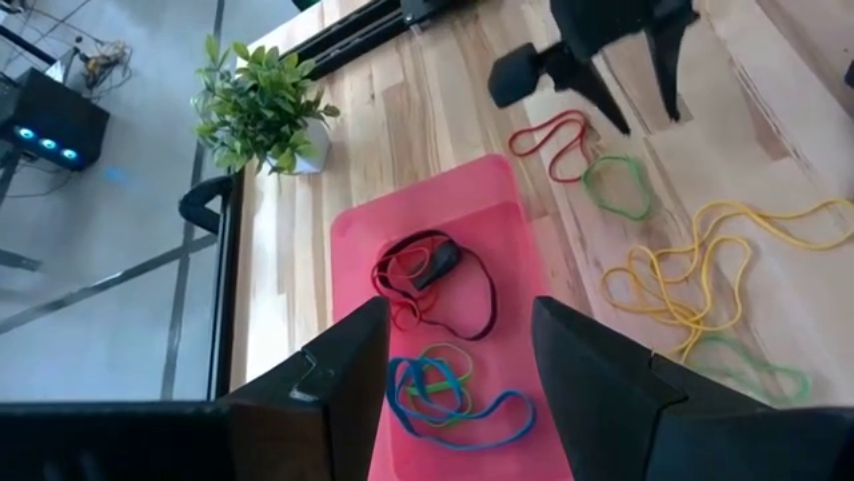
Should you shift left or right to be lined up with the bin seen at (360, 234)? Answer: Left
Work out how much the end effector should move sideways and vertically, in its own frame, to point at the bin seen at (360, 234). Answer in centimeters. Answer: 8.4 centimeters left, 9.0 centimeters down
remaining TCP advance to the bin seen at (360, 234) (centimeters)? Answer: 33.4 centimeters
